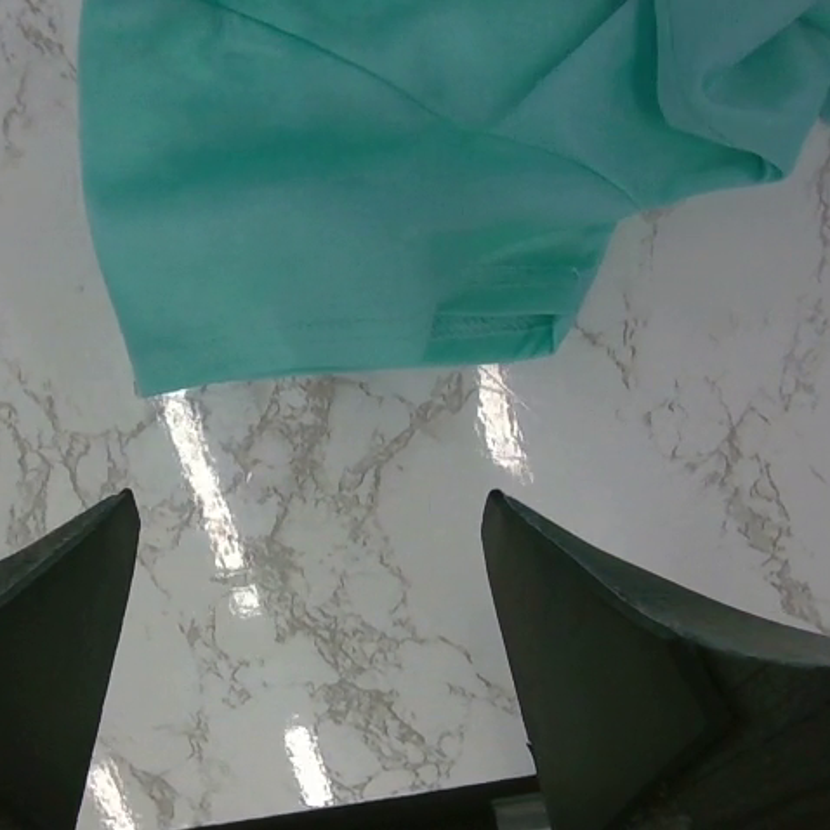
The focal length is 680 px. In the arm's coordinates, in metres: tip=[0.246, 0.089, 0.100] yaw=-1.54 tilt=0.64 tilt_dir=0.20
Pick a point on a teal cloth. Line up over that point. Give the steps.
Teal cloth: pixel (332, 183)
Spot straight below the gripper: (341, 416)
Gap right in the picture ~ -0.002 m
Gap up in the picture ~ 0.076 m
Picture right, in the arm's axes = (cos(yaw), sin(yaw)) = (cos(-1.54), sin(-1.54)) = (0.031, -1.000)
Picture up, in the arm's axes = (-sin(yaw), cos(yaw)) = (1.000, 0.031)
Move = gap right * picture right + gap up * picture up = -0.002 * (0.031, -1.000) + 0.076 * (1.000, 0.031) = (0.076, 0.004) m
Target = tip + move = (0.246, 0.089) + (0.076, 0.004) = (0.322, 0.093) m
Length of the move = sqrt(0.076**2 + 0.004**2) = 0.076 m
Already lined up (within 0.02 m)? 0.076 >= 0.02, so no
